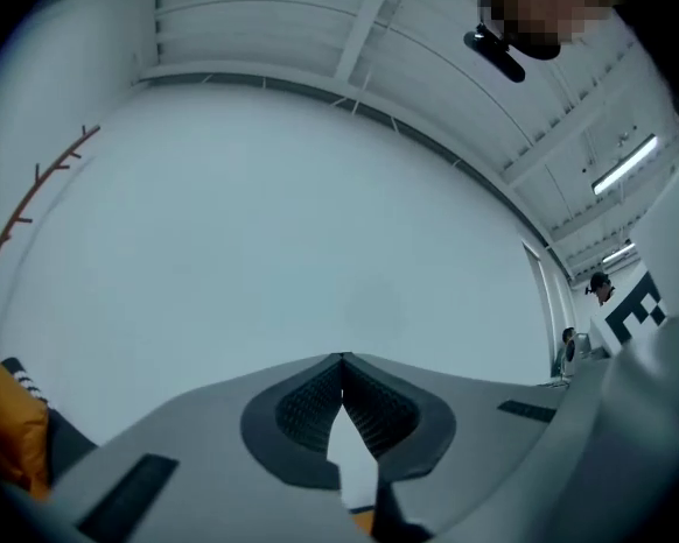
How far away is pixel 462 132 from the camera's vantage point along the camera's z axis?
117.8 cm

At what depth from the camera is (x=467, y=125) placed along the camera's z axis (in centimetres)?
110.7

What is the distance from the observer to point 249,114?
0.725 m

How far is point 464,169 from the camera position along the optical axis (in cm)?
141.0

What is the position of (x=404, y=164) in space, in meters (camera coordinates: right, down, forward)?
(0.409, -0.676, 0.975)

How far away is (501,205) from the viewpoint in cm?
150.8

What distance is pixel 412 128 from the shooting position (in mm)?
1216

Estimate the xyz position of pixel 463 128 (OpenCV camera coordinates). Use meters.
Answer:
(1.144, -1.318, 1.147)

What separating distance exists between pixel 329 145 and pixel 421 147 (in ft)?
3.155

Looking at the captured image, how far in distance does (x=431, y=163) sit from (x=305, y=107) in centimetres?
101.4

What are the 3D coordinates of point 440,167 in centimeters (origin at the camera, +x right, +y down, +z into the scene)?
(82.5, -85.5, 119.9)

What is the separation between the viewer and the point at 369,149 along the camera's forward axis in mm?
914

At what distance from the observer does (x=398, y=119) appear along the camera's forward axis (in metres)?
1.105

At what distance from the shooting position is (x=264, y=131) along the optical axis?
0.702m

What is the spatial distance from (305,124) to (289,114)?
14.0cm

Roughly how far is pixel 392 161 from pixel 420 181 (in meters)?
0.212
